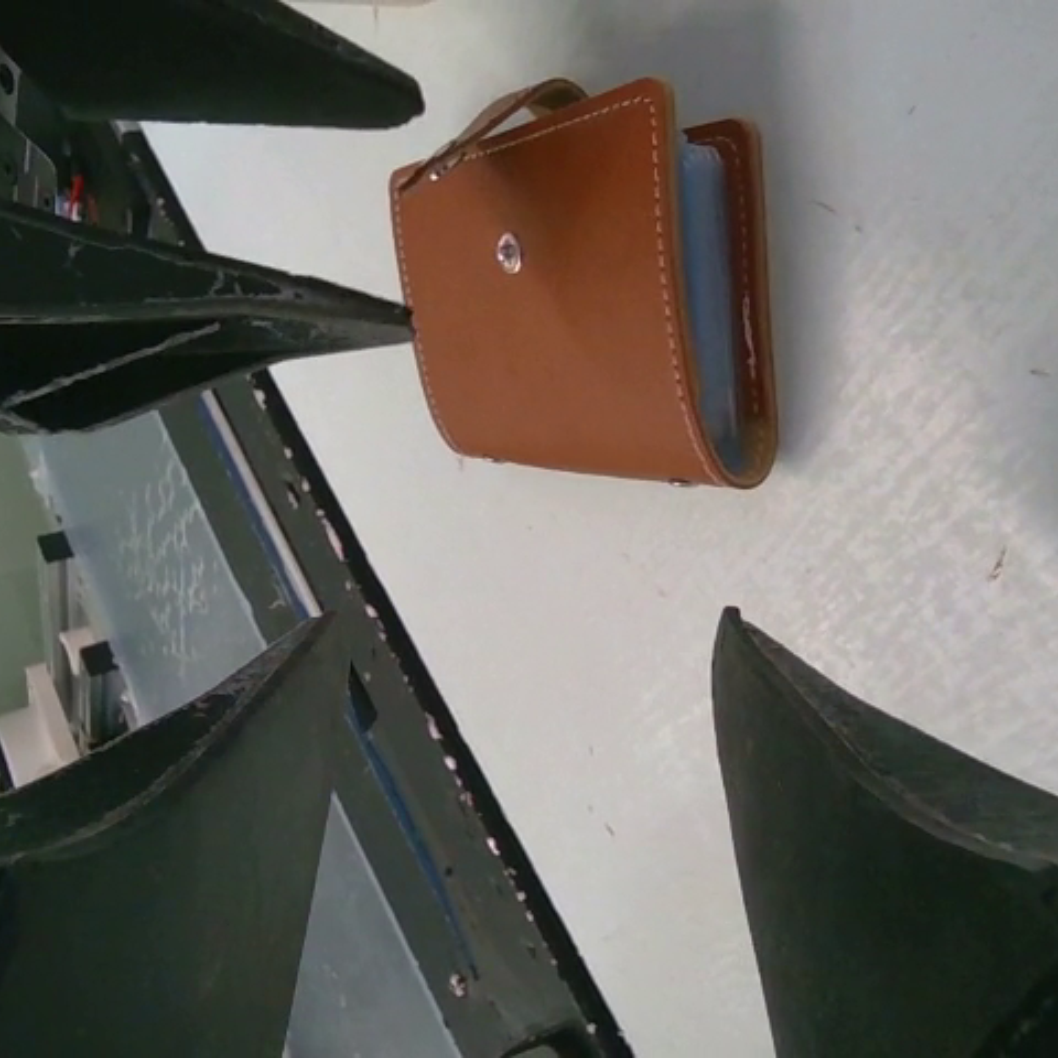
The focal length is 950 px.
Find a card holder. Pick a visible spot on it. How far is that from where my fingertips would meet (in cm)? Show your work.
Where the fingertips would meet: at (526, 637), depth ≈ 14.9 cm
Card holder: at (578, 254), depth ≈ 19.0 cm
Forward = object depth - fingertip depth = 19.0 - 14.9 = 4.1 cm
Right of the fingertips ≈ 1.0 cm
Down from the fingertips ≈ -7.2 cm
Total distance = sqrt(forward^2 + right^2 + down^2) = sqrt(4.1^2 + 1.0^2 + (-7.2)^2) = 8.3 cm
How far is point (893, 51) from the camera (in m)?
0.15
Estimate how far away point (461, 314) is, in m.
0.23
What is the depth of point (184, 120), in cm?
20.6
